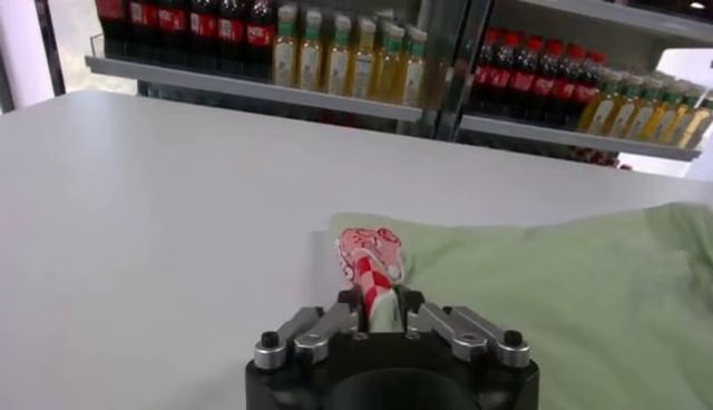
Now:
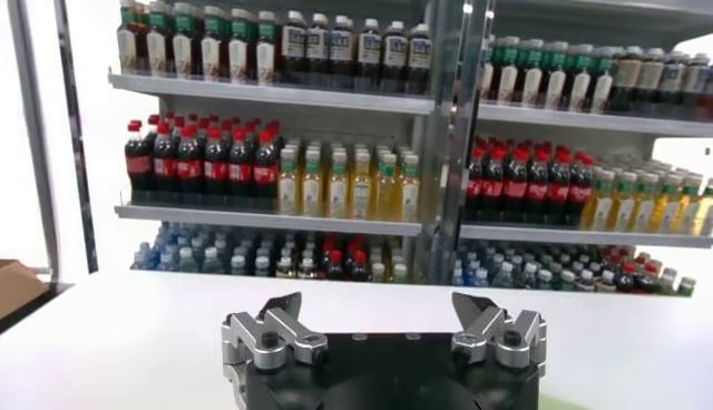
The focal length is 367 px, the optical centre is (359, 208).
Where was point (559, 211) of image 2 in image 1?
[561, 109]
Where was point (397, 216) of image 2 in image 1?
[398, 99]
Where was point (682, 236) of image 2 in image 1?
[668, 147]
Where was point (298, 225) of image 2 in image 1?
[291, 98]
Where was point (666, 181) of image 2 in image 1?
[669, 88]
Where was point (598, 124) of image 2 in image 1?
[621, 16]
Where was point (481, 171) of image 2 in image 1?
[491, 57]
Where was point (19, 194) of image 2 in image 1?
out of view
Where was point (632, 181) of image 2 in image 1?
[637, 85]
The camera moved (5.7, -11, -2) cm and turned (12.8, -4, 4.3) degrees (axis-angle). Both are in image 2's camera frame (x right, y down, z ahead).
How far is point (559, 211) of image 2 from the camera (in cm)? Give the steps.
In image 1: (561, 109)
Lens distortion: small
Without the rotation = (561, 109) rotated by (-12.8, 4, -4.3) degrees = (582, 175)
Shift in y = 175 - 211 = -36 px
Pixels from centre = 175 - 208 = -33 px
Depth = (focal length * move down - pixels from centre * move ahead) / shift = (367 * (-11) - (-33) * (-2)) / (-36) = (-4037 - 66) / (-36) = -4103 / (-36) = 114.0 cm
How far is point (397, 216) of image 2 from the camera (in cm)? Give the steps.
In image 1: (398, 99)
Lens distortion: small
Without the rotation = (398, 99) rotated by (-12.8, 4, -4.3) degrees = (417, 180)
Shift in y = 180 - 216 = -36 px
Pixels from centre = 180 - 208 = -28 px
Depth = (focal length * move down - pixels from centre * move ahead) / shift = (367 * (-11) - (-28) * (-2)) / (-36) = (-4037 - 56) / (-36) = -4093 / (-36) = 113.7 cm
